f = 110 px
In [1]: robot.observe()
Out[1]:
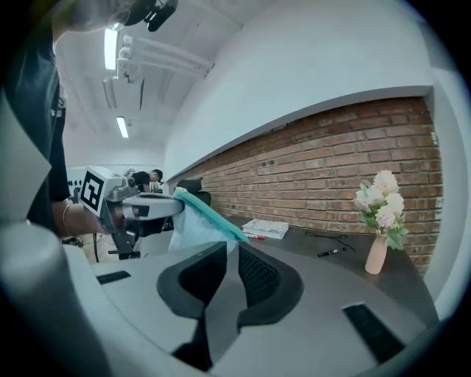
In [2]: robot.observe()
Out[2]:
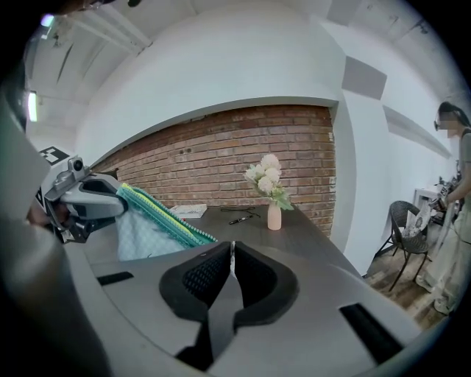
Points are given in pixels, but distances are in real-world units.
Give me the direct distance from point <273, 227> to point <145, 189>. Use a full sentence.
Measured in 3D, the distance from point <273, 227> to point <145, 189> is 1.19 m.

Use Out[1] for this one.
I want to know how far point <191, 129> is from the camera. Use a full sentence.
Seen from the camera, point <191, 129> lies at a depth of 1.60 m.

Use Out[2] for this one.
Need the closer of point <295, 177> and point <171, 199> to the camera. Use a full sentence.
Point <295, 177> and point <171, 199> differ in depth, and the closer of them is point <295, 177>.

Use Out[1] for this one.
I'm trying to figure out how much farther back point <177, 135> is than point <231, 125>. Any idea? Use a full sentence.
Depth-wise, point <177, 135> exceeds point <231, 125> by 1.45 m.

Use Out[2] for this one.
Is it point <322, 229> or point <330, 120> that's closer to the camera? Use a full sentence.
Of point <330, 120> and point <322, 229>, the one nearer the lens is point <330, 120>.

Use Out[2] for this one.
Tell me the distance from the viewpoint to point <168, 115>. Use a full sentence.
The camera sees point <168, 115> at a depth of 0.64 m.

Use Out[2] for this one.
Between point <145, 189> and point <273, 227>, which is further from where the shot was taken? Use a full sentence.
Of point <273, 227> and point <145, 189>, the camera is farther from point <145, 189>.

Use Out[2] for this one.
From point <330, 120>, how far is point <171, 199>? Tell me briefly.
Straight-line distance, point <330, 120> to point <171, 199>: 1.39 m.

